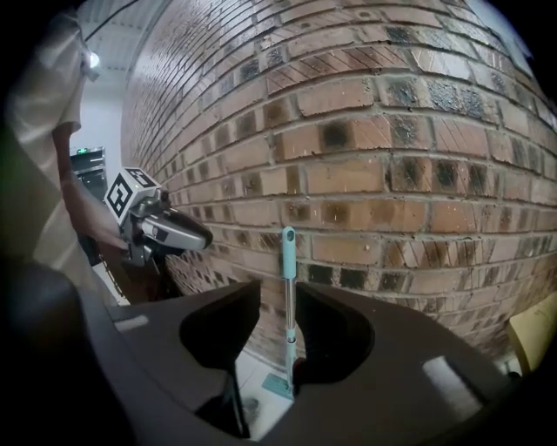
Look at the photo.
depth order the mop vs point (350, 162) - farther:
mop
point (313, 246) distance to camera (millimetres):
231
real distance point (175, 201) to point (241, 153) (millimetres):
423
